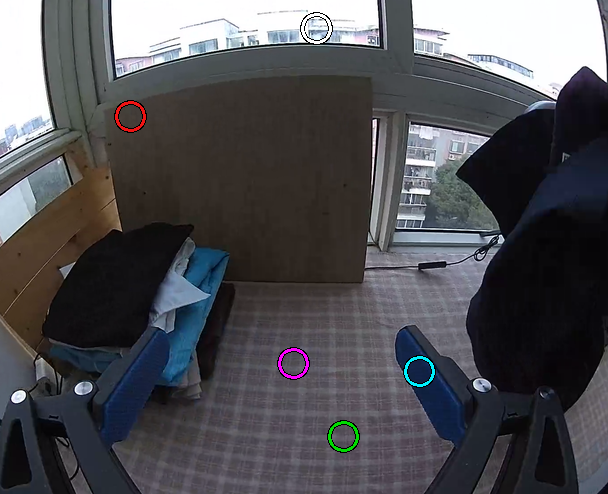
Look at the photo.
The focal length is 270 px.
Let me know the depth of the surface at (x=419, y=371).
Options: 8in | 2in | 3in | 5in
3in
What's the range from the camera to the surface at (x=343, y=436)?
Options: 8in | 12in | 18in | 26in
12in
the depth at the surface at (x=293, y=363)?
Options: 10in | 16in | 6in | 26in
16in
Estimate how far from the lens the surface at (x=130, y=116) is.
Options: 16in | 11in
16in
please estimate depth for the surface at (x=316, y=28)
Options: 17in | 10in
17in
